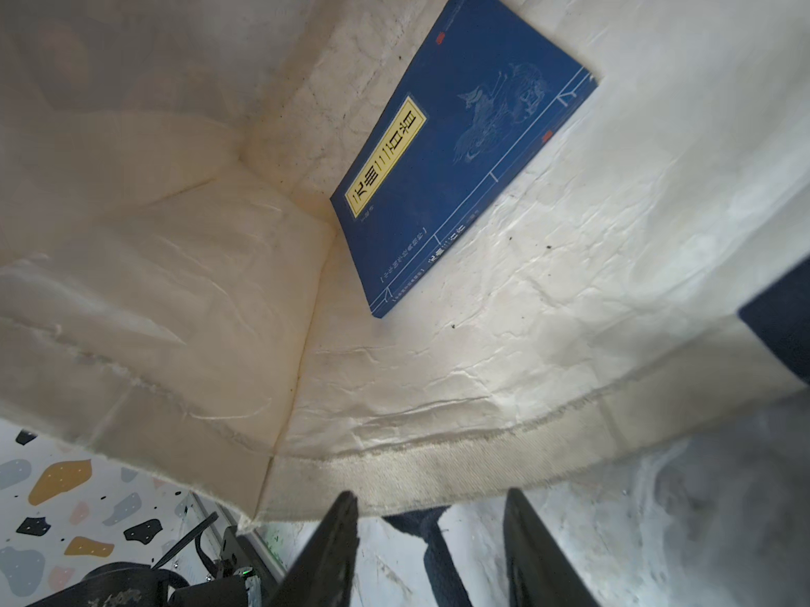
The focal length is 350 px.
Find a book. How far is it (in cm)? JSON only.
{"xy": [456, 161], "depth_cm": 19.7}
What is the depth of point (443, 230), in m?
0.202
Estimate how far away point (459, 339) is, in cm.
19.0
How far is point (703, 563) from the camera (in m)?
0.119
